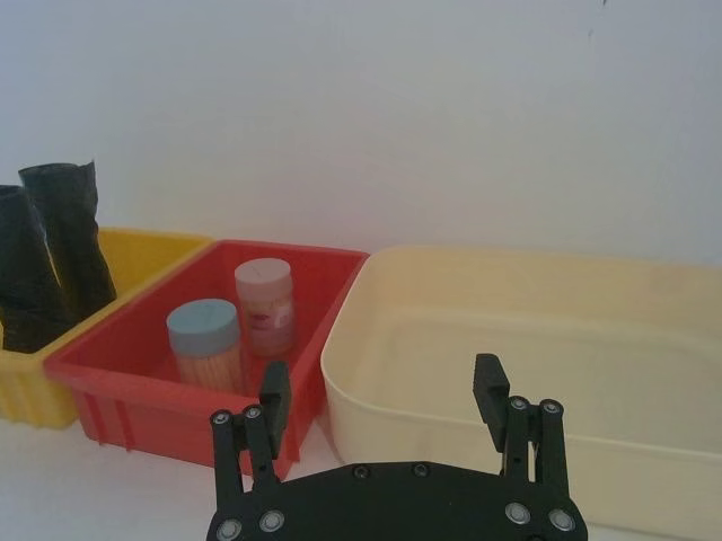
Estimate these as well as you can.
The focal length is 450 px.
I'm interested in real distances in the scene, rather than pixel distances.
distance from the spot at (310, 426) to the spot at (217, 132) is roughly 36.7 cm
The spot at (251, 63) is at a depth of 49.0 cm.
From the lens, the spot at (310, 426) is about 34.0 cm away.
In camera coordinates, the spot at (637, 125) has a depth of 43.9 cm.
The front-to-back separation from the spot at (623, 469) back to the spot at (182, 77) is 28.3 cm.
